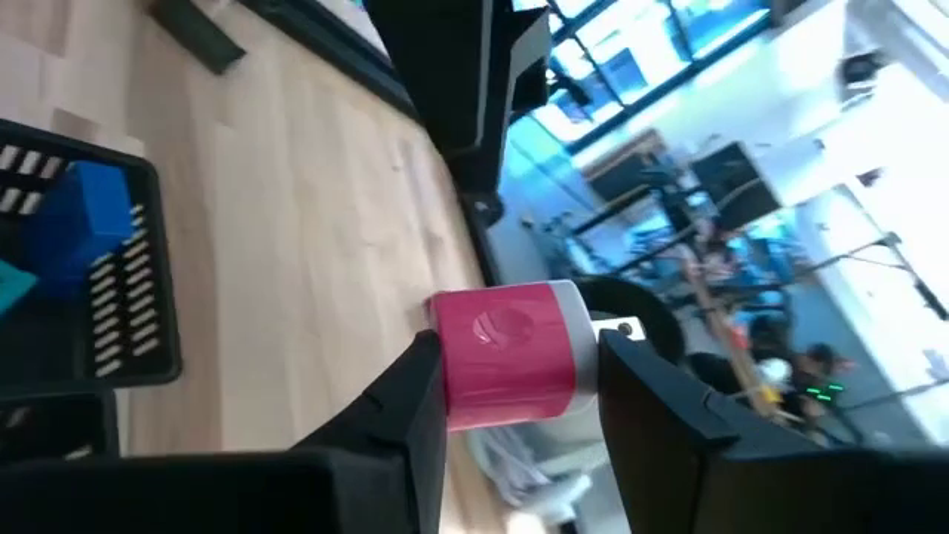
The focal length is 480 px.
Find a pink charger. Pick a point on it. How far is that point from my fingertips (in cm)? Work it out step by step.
Where the fingertips would meet: pixel (530, 348), depth ≈ 10.9 cm
Pink charger: pixel (515, 328), depth ≈ 9.9 cm
Forward = object depth - fingertip depth = 9.9 - 10.9 = -1.0 cm
Right of the fingertips ≈ -0.4 cm
Down from the fingertips ≈ -0.6 cm
Straight-line distance = sqrt(forward^2 + right^2 + down^2) = sqrt((-1.0)^2 + (-0.4)^2 + (-0.6)^2) = 1.2 cm
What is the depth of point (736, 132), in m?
3.84
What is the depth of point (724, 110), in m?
3.85
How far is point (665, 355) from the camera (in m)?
0.36
